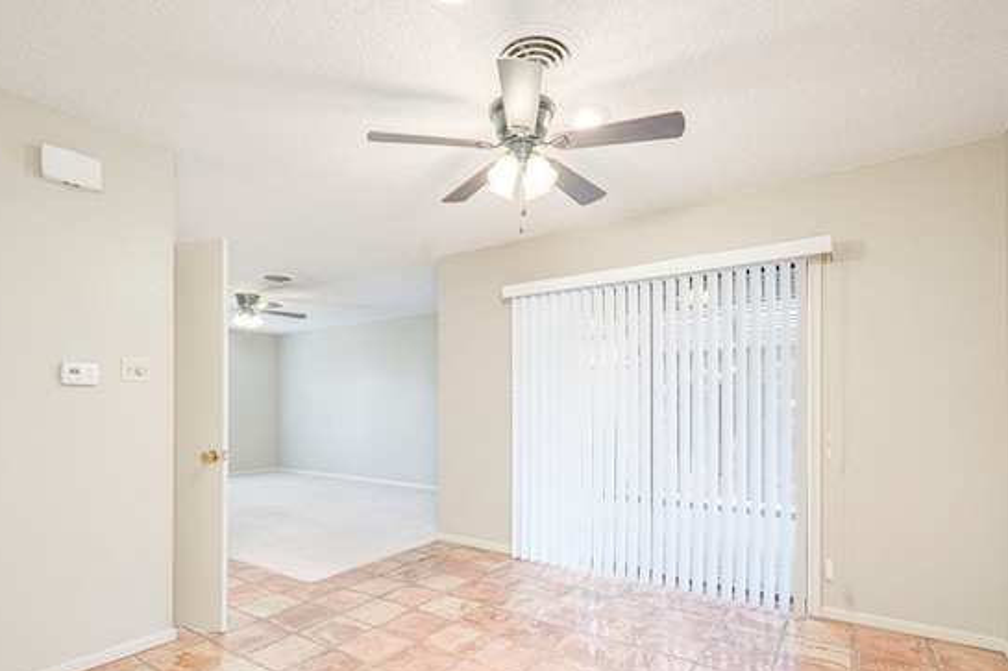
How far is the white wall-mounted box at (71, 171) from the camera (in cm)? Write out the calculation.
Edge pixels: (39, 159), (102, 176)
Physical span ≈ 28.6 cm
Apparent span = √((102 - 39)² + (176 - 159)²) = 65 px
Focal length ≈ 530 px
Depth = focal length × physical span / apparent span = 530 × 28.6 / 65 = 233.2 cm
